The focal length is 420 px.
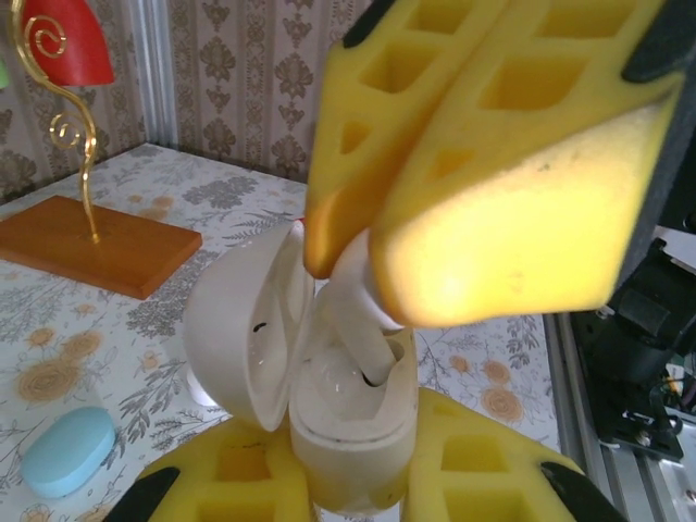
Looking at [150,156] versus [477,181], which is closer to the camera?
[477,181]

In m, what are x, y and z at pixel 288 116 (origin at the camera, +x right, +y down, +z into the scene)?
(-0.110, -0.254, 0.741)

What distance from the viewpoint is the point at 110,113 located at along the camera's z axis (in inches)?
27.68

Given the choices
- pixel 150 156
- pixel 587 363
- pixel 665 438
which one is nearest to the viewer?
pixel 665 438

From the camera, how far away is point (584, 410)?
407mm

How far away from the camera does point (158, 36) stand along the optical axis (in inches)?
28.23

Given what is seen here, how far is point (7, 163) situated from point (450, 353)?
2.034 ft

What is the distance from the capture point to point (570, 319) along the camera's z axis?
0.522 m

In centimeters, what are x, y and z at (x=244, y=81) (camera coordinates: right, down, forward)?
(-18.6, -31.3, 73.0)

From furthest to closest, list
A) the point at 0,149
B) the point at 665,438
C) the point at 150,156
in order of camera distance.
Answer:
the point at 150,156 > the point at 0,149 > the point at 665,438

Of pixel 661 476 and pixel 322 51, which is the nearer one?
pixel 661 476

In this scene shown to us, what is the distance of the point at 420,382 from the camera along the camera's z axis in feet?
1.338

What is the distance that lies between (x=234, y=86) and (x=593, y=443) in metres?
0.731

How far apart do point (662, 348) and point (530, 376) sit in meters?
0.124

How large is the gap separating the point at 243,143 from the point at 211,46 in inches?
6.60

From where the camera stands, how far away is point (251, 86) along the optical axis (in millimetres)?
732

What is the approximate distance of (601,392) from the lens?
421 millimetres

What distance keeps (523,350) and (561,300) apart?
1.469 feet

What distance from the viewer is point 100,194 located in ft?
1.997

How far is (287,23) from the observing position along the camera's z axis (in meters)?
0.661

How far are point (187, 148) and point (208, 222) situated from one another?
32.3 cm

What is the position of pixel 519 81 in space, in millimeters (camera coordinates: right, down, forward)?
(22, -24, 56)

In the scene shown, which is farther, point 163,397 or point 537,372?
point 537,372
